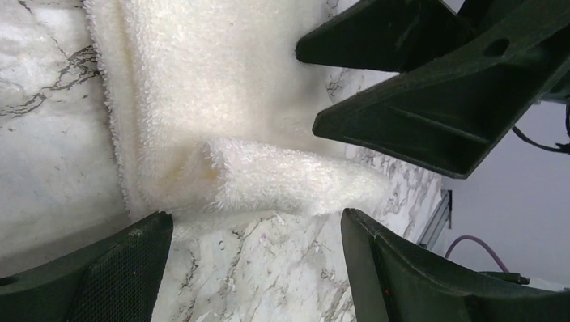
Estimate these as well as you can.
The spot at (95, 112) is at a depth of 5 in.
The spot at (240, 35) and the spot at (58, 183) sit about 4 in from each other.
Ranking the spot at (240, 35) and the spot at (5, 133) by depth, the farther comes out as the spot at (240, 35).
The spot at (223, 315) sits 8 in from the camera.
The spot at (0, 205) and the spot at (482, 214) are 31 in apart.
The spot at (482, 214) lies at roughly 29 in from the camera.
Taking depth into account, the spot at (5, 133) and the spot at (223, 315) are 5 in apart.
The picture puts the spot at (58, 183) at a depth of 5 in.
